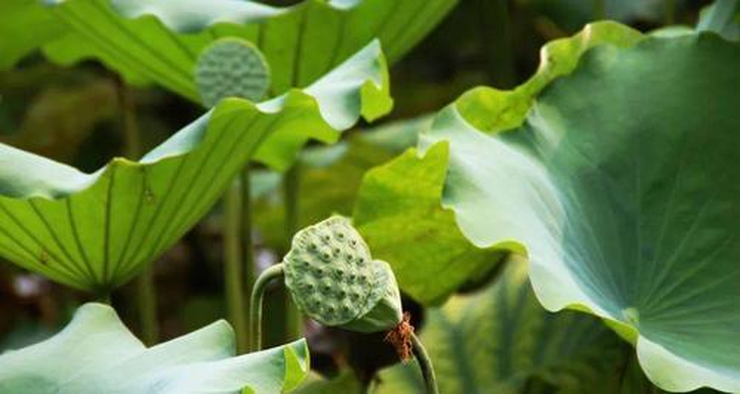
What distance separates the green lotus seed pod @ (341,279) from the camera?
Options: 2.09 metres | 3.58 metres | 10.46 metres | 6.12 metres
2.09 metres
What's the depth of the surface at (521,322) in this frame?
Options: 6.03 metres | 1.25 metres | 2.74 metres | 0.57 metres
2.74 metres
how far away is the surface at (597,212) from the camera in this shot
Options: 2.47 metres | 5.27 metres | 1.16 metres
2.47 metres
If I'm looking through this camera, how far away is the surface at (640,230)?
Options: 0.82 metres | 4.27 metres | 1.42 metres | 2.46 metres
2.46 metres
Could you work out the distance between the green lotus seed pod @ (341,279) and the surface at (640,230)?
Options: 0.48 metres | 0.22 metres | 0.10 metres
0.48 metres
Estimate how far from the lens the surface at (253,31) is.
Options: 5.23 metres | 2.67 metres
2.67 metres
